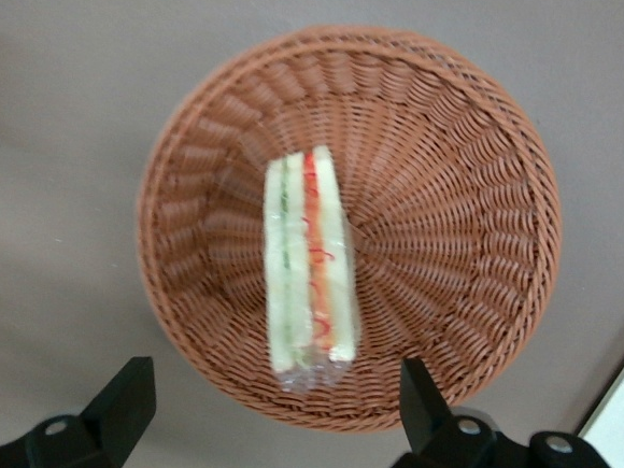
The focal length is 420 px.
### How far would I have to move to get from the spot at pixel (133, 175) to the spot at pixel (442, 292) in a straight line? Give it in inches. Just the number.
10.6

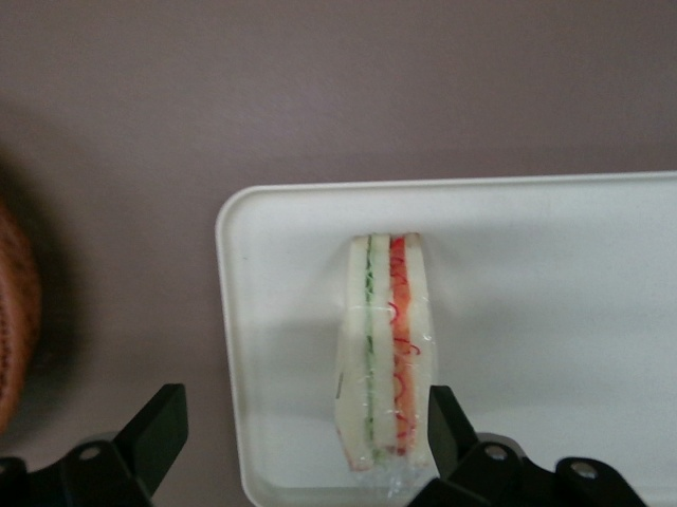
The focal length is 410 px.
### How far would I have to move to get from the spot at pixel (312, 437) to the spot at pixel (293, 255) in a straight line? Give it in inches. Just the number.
5.9

